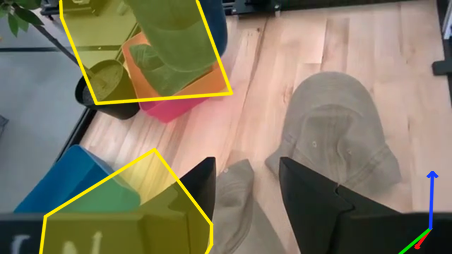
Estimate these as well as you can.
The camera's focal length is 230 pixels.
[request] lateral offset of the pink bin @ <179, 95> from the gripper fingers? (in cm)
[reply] left 10.6
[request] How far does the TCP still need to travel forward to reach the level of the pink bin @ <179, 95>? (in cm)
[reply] 35.0
